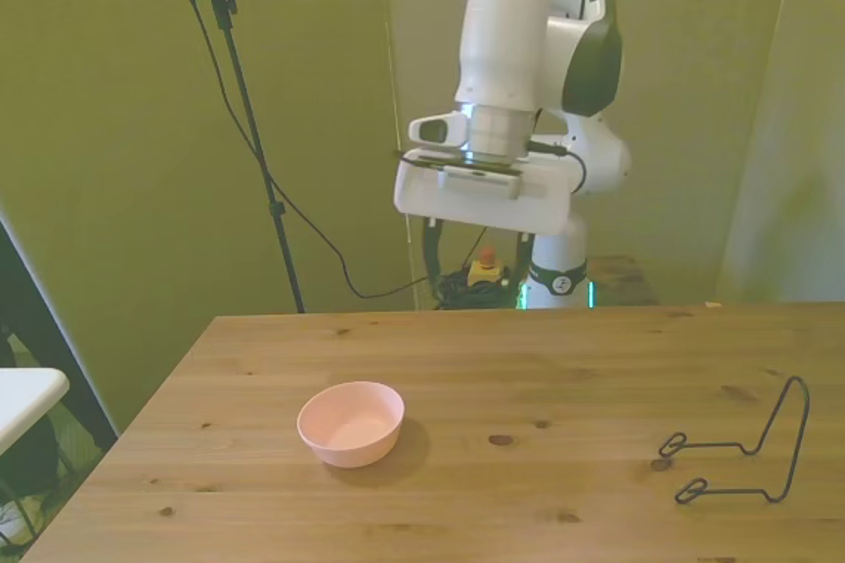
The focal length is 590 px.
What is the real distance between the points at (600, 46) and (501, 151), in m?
0.162
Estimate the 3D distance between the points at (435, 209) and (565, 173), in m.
0.148
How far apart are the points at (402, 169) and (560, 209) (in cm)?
17.9
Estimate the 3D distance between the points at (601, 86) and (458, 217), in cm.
21.2
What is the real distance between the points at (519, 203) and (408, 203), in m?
0.125
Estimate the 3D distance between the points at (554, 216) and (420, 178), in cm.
15.6
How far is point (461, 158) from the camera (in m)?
0.638
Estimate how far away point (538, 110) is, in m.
0.689
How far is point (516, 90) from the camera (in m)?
0.591
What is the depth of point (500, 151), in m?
0.608
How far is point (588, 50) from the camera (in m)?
0.631
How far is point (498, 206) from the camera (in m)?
0.650
